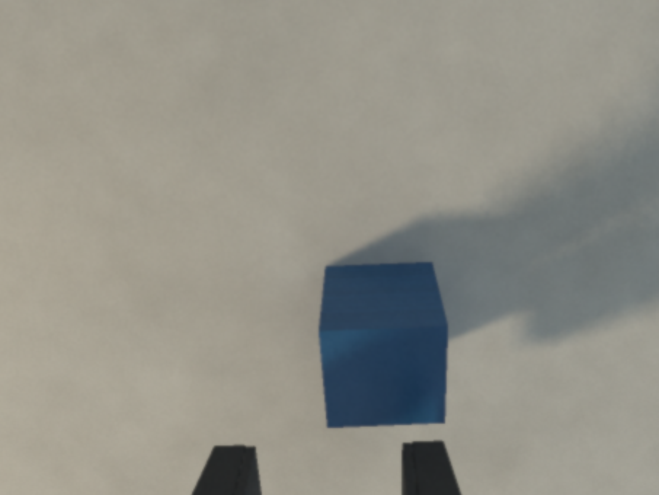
How far left or right, up or down, and forward or back must the fingertips move to reach the cube at x=383, y=345? Answer in a sentence.
For the tool tip to get to the cube at x=383, y=345, move it 14 millimetres to the right, 34 millimetres up and 10 millimetres forward.
need to line the fingers up with the spot at pixel x=604, y=431, which way, left or right? Answer in a sentence.
The lateral correction needed for the spot at pixel x=604, y=431 is to the right.
How much farther forward along the gripper's pointing direction is the spot at pixel x=604, y=431 than the fingertips? Answer in a sentence.
In the pointing direction, the distance still to close between the jaws and the spot at pixel x=604, y=431 is 43 millimetres.
